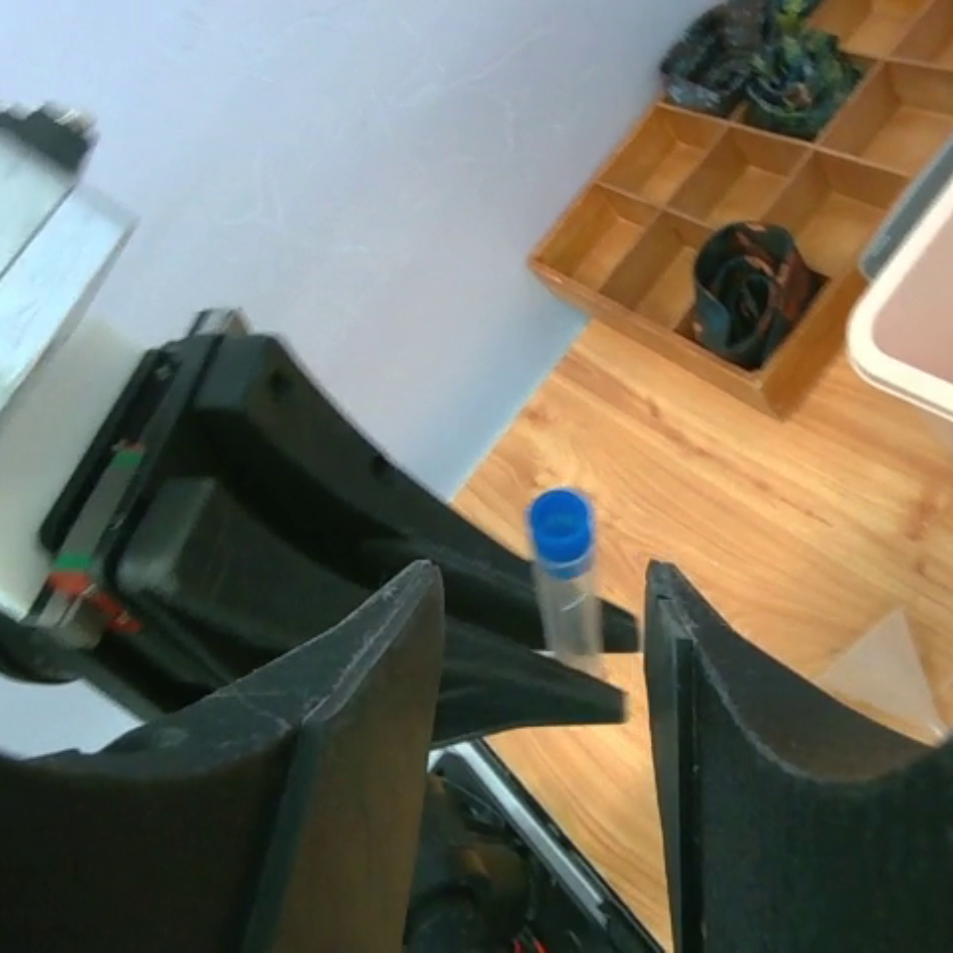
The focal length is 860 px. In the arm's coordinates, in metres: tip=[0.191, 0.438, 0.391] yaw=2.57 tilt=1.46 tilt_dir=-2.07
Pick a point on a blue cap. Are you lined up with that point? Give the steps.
Blue cap: at (558, 515)
Spot straight below the gripper: (946, 866)
Offset right in the picture: about -0.003 m
Offset up in the picture: about 0.019 m
Picture right, in the arm's axes = (cos(yaw), sin(yaw)) = (cos(2.57), sin(2.57)) = (-0.841, 0.541)
Picture up, in the arm's axes = (-sin(yaw), cos(yaw)) = (-0.541, -0.841)
Move = offset right * picture right + offset up * picture up = -0.003 * (-0.841, 0.541) + 0.019 * (-0.541, -0.841) = (-0.008, -0.018) m
Target = tip + move = (0.191, 0.438) + (-0.008, -0.018) = (0.183, 0.420) m
Length of the move = sqrt((-0.008)^2 + (-0.018)^2) = 0.01970 m
Lined up (within 0.02 m)? 0.01970 < 0.02, so yes
